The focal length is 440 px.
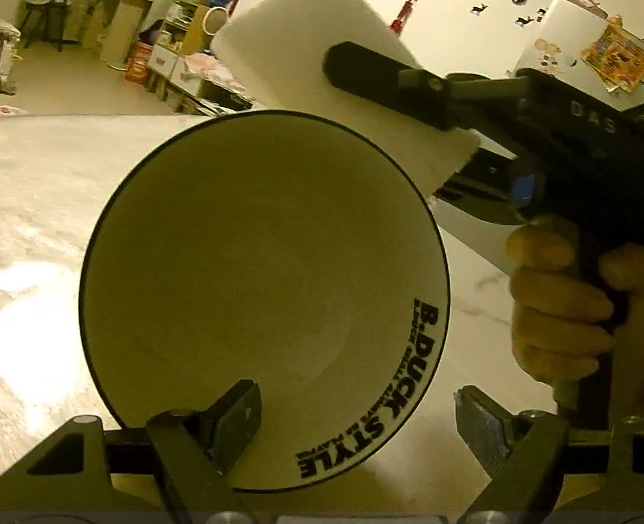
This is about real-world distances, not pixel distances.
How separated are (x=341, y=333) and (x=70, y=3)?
5321mm

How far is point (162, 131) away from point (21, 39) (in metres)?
4.672

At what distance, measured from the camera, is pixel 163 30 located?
127.06 inches

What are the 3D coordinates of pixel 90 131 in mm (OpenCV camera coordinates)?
(-195, -109, 320)

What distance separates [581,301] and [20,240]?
0.905 ft

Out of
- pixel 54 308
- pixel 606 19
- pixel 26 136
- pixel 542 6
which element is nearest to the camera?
pixel 54 308

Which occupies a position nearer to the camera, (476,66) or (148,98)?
(476,66)

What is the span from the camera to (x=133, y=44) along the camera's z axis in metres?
3.674

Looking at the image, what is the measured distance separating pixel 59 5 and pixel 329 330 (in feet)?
16.349

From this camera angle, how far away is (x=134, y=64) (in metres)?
3.453

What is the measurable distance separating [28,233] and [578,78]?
1.897 m

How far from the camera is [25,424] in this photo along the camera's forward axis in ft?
0.407

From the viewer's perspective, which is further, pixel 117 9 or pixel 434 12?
pixel 117 9

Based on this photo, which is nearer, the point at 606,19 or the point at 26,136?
the point at 26,136

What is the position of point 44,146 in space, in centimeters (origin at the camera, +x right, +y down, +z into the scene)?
(-20.6, -8.7, 27.0)

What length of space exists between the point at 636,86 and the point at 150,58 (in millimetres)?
3568

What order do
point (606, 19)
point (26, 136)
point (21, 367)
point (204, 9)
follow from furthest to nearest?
point (204, 9)
point (606, 19)
point (26, 136)
point (21, 367)

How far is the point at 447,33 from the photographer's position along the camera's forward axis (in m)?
2.336

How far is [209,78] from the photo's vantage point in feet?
9.438

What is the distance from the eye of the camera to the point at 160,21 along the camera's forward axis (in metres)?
3.397

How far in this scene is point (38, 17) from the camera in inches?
130.19

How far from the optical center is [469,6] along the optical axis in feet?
7.291

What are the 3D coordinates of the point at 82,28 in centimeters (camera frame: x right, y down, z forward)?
(-275.5, -264.4, 393.3)
